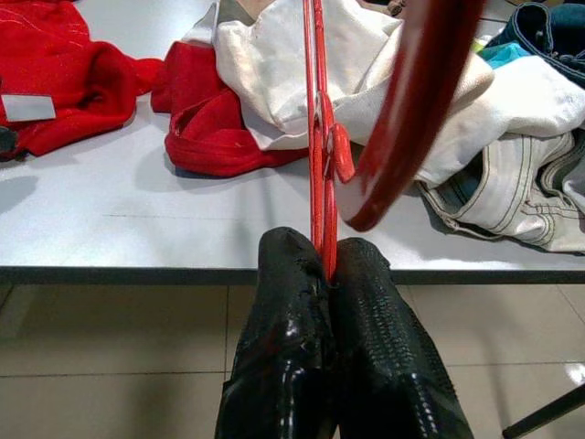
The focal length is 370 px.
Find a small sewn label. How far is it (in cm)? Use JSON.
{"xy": [21, 107], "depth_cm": 23.9}
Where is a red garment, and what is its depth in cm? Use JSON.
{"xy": [207, 141], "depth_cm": 27.1}
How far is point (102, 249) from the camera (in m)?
0.21
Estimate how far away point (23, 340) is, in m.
0.84
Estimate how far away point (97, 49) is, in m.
0.28
